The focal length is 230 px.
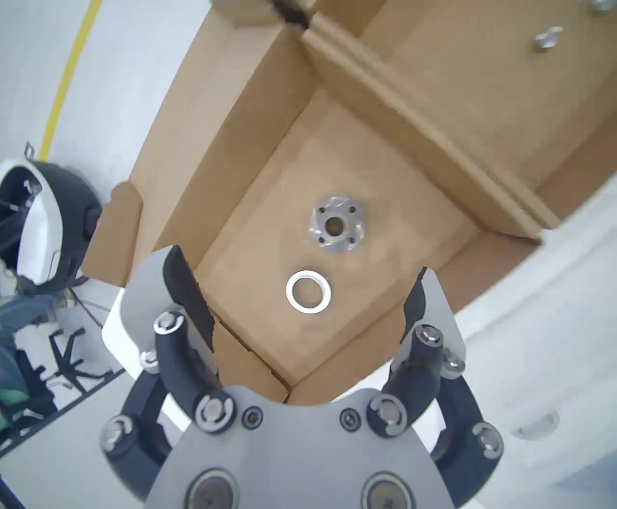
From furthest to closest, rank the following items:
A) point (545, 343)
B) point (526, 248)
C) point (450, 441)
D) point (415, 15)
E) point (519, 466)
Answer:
point (519, 466), point (545, 343), point (415, 15), point (526, 248), point (450, 441)

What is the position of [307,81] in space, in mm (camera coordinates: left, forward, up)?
(-6, 200, 158)

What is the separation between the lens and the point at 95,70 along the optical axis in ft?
3.576

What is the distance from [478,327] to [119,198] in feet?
1.748

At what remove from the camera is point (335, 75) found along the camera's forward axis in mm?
170

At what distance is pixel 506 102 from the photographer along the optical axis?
174mm

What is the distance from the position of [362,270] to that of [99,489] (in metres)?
0.692

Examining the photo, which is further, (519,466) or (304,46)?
(519,466)

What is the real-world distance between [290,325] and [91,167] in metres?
1.651

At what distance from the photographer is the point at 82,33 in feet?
3.451

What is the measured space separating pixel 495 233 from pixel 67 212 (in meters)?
1.601

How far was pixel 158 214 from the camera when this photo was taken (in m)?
0.247

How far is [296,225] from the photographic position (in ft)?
0.820

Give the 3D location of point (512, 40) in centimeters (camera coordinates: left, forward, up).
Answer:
(-17.2, 16.2, 17.7)

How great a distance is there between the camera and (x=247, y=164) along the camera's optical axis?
23.3 cm

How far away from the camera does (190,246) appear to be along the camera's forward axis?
0.271m

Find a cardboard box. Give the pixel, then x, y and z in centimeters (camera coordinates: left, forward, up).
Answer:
[202,144], at (8.6, 19.8, 10.0)

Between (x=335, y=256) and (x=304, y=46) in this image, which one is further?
(x=335, y=256)

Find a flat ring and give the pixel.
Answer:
[309,291]
